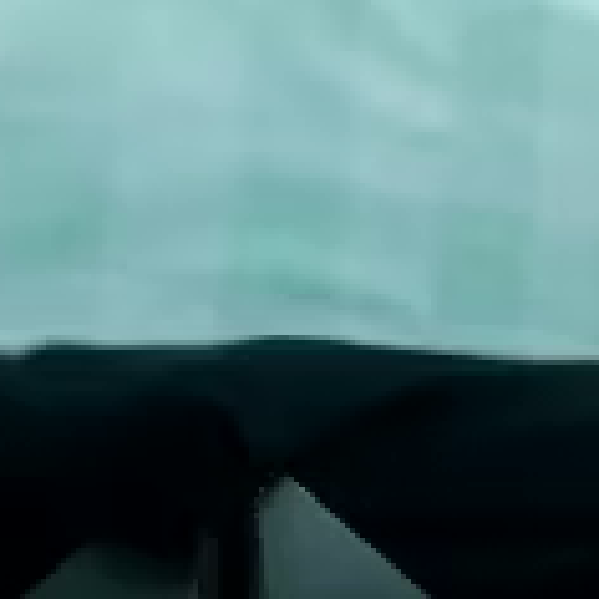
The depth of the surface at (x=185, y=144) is 0.33 m.
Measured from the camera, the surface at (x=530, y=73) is 0.40 m away.
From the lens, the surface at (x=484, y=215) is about 0.39 m away.
